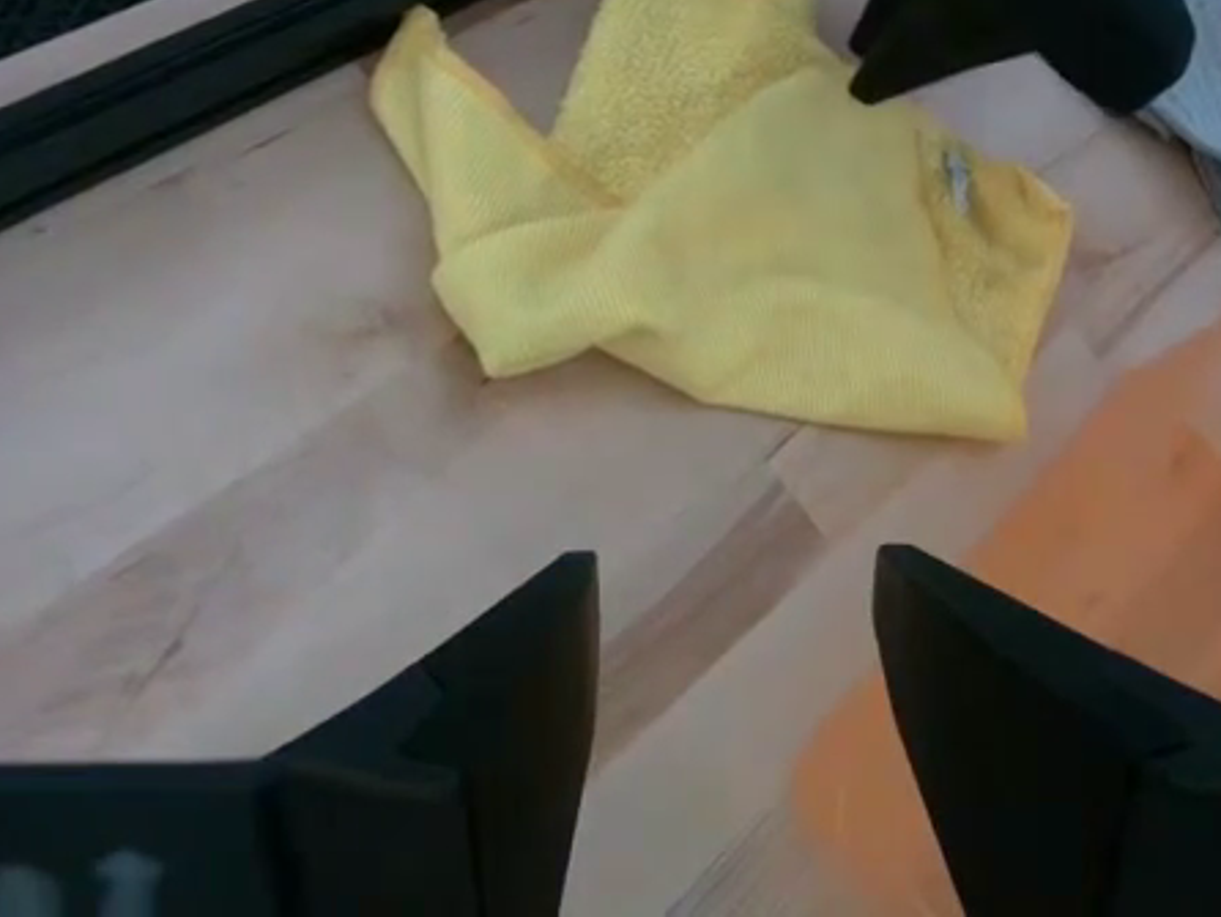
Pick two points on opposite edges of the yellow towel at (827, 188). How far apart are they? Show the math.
Physical span: about 25.6 cm
Edges: (381, 124), (1072, 224)
Span in pixels = sqrt((1072 - 381)^2 + (224 - 124)^2) = 698 px
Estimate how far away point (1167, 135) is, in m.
0.400
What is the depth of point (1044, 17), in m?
0.223
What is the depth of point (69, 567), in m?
0.231
